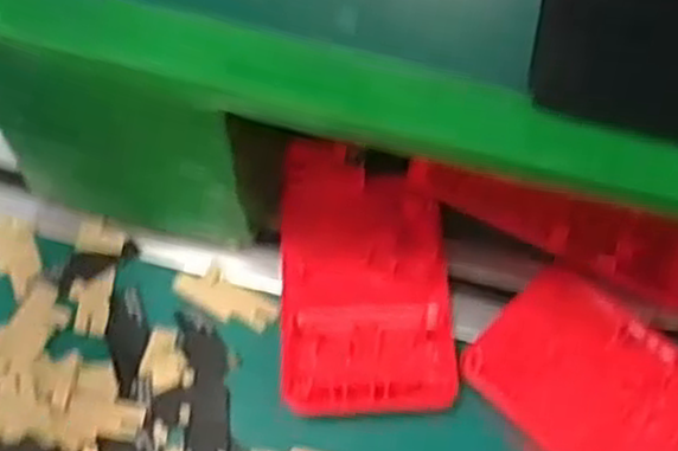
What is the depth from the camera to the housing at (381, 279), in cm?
36.3
